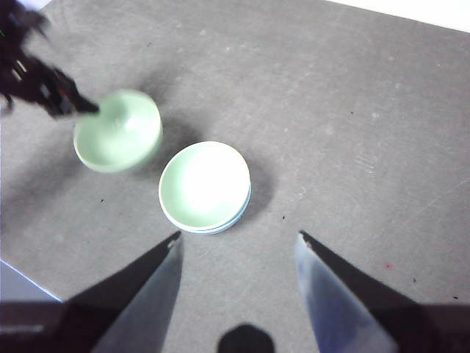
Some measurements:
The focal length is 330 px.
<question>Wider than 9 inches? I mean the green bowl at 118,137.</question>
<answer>no</answer>
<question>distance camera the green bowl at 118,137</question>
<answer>0.560 metres</answer>
